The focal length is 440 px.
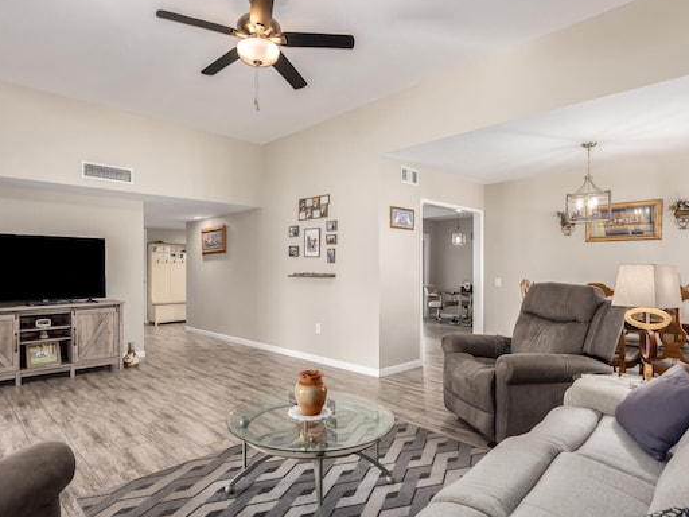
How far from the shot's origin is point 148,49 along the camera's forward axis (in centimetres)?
350

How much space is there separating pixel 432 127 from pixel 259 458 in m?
3.26

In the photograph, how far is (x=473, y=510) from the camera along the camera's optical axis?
1.32 m

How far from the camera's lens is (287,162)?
588 centimetres

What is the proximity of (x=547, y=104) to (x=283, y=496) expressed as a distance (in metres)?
3.32

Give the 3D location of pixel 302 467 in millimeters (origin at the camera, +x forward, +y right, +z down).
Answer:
(2486, -249, 1209)

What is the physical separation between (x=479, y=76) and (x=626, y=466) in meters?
3.23

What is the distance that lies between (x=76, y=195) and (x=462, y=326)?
283 inches

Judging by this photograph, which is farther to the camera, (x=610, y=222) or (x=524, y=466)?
(x=610, y=222)

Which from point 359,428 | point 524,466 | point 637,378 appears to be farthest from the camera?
point 637,378

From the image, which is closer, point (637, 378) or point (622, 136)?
point (637, 378)

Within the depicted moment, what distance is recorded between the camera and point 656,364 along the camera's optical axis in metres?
3.63

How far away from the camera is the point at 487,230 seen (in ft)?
21.8

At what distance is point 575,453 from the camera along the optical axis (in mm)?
1778

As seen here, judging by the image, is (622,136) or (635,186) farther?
(635,186)

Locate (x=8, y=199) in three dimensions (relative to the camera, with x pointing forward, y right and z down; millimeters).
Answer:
(4468, -3622, -631)

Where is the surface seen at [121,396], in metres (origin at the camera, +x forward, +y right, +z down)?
(3.85, -2.05, 1.27)

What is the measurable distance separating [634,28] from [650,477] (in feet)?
9.50

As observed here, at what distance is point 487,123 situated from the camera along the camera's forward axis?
3846 millimetres

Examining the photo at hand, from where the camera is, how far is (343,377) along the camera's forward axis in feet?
15.4

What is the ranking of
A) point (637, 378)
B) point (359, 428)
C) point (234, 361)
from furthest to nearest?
point (234, 361), point (637, 378), point (359, 428)

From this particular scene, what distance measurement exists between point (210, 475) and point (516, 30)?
372 centimetres

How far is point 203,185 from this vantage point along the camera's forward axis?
5.59m
